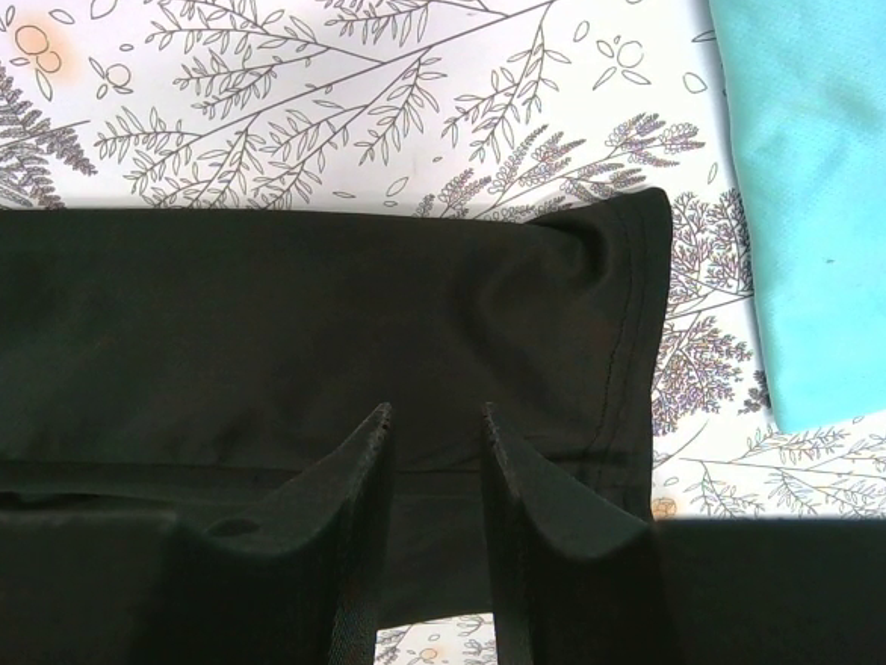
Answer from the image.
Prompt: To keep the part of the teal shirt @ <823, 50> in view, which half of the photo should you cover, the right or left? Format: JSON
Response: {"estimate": "left"}

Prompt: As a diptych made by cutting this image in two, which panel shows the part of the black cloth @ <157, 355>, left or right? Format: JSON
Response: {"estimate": "left"}

